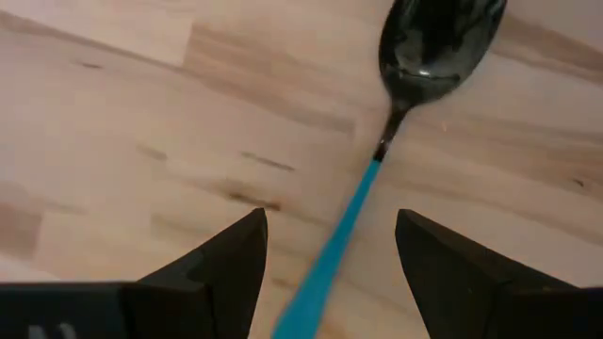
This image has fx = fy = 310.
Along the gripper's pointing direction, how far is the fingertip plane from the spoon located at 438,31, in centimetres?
4.2
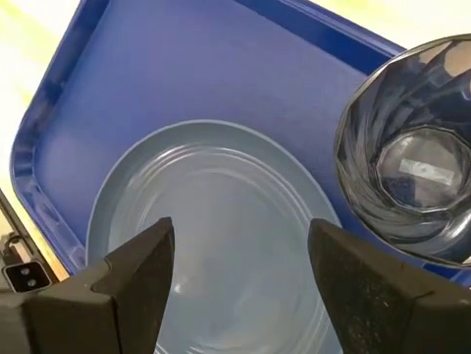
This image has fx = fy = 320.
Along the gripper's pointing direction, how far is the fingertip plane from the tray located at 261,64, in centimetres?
20.8
